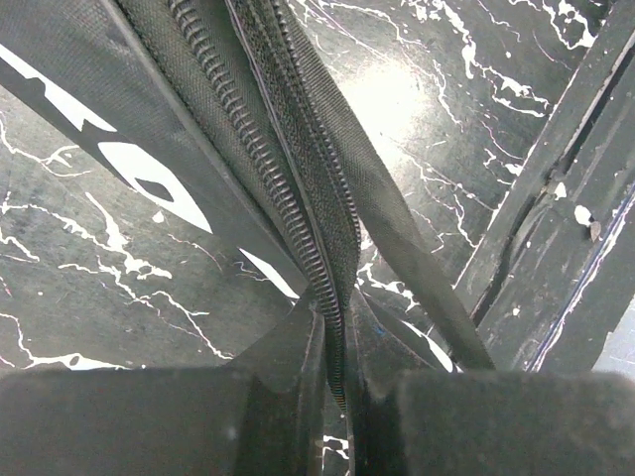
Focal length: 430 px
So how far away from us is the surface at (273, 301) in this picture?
27.6 cm

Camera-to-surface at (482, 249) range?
30.6 cm

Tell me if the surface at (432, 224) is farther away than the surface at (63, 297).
Yep

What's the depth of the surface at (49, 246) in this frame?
24.3 cm

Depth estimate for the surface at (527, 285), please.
32.0 cm

